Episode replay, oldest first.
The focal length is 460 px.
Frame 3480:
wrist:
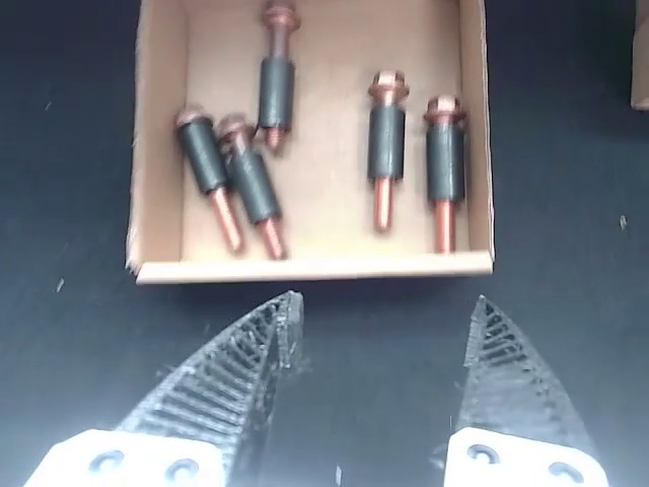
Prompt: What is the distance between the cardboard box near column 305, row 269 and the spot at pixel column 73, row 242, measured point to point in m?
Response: 0.144

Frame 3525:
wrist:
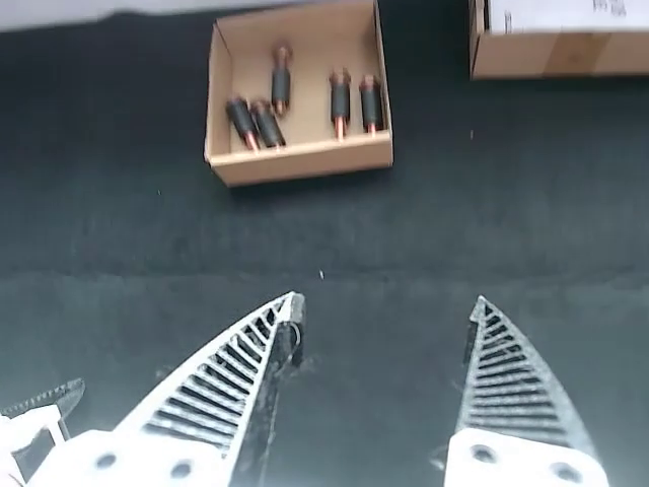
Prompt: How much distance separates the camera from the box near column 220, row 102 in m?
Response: 0.432

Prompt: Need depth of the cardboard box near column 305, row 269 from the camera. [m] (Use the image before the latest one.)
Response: 0.204

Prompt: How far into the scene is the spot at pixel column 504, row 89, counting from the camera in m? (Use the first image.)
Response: 0.241

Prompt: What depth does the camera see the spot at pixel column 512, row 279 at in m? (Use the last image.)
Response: 0.354

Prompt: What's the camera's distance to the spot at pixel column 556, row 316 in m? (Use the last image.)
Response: 0.338

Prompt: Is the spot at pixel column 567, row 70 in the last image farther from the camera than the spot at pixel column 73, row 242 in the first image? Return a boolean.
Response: true

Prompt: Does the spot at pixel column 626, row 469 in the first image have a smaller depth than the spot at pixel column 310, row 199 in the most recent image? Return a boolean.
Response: true

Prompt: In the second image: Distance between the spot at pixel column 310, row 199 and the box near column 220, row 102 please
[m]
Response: 0.128

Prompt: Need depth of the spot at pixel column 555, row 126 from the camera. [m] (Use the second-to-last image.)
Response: 0.235

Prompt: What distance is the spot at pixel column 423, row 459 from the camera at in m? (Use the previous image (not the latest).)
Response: 0.225

